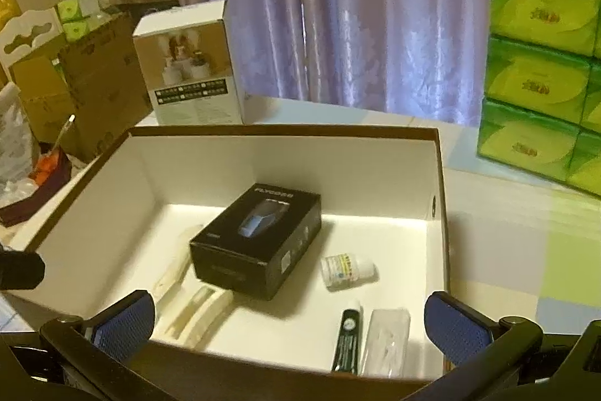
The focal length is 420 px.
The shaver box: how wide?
3.4 in
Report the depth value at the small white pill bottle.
14.7 in
